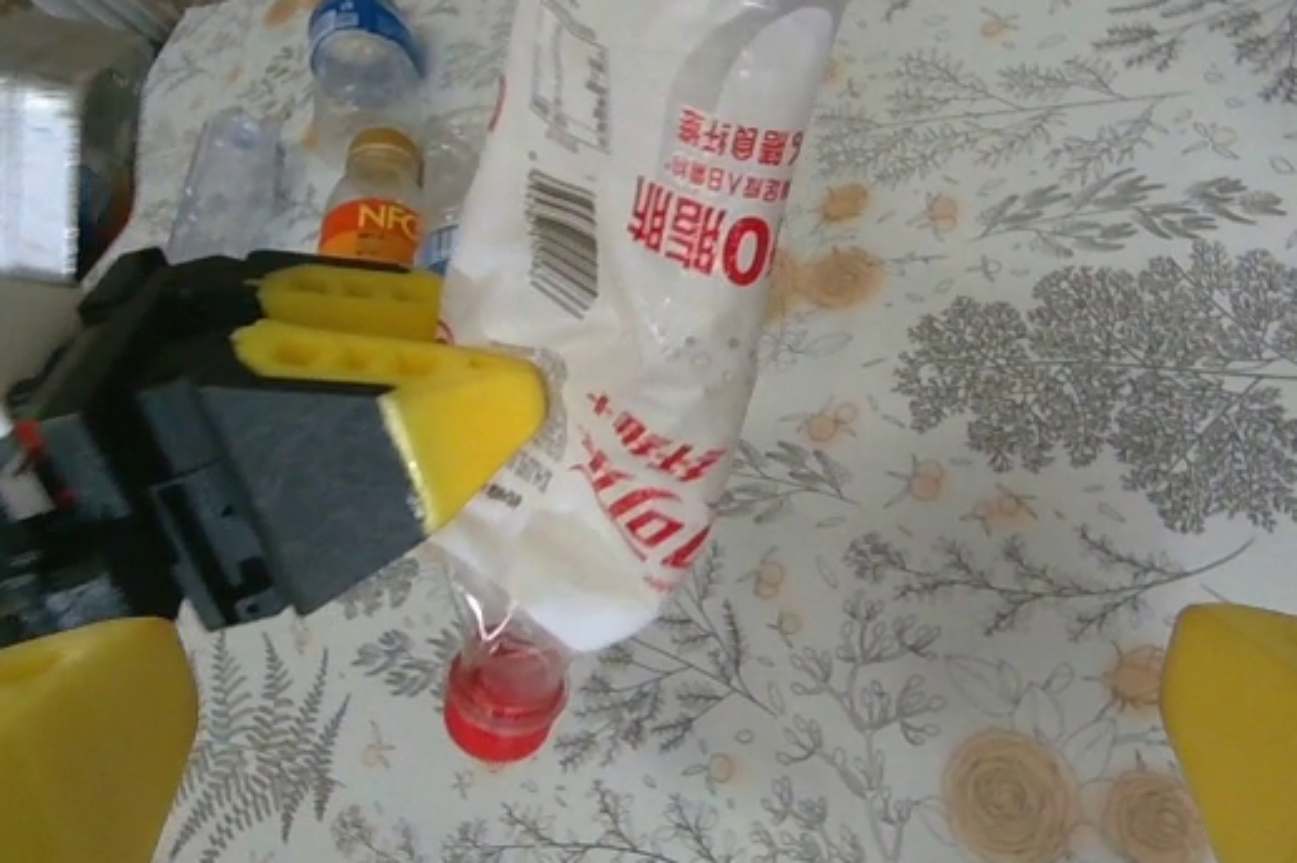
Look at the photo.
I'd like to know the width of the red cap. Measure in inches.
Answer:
1.1 in.
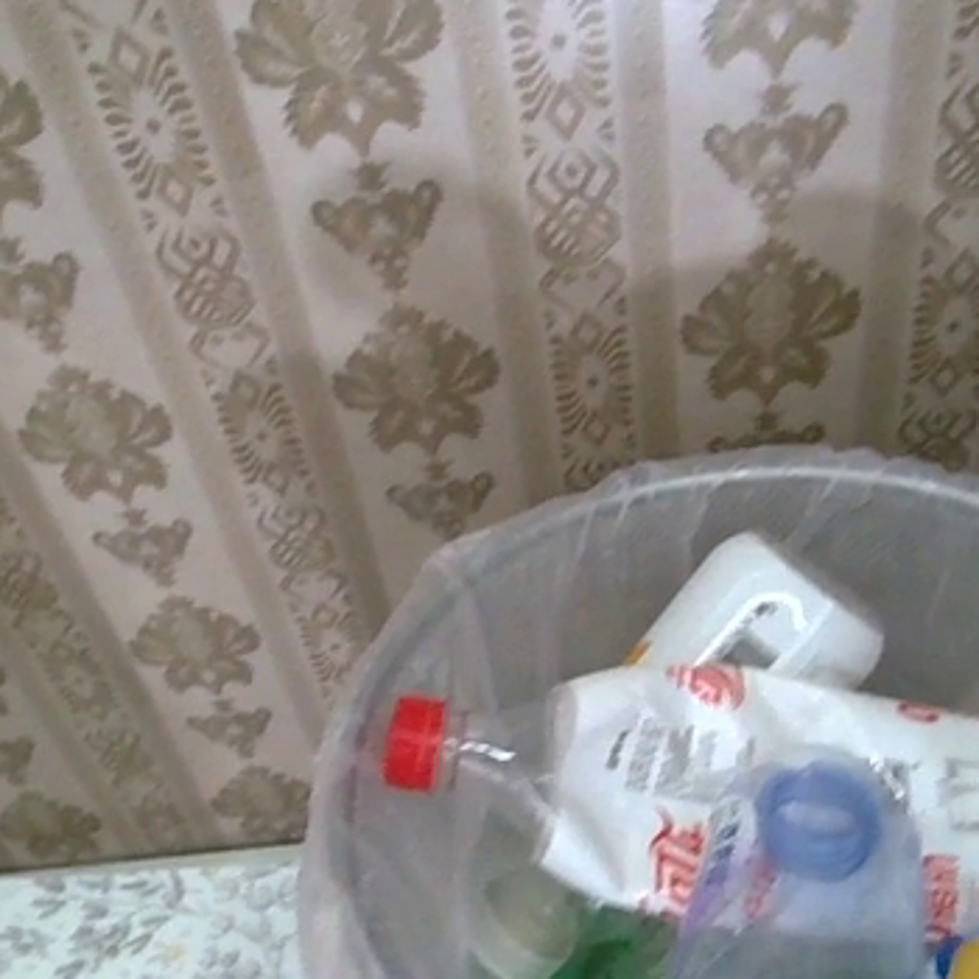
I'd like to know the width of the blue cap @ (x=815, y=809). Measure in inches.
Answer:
1.2 in.
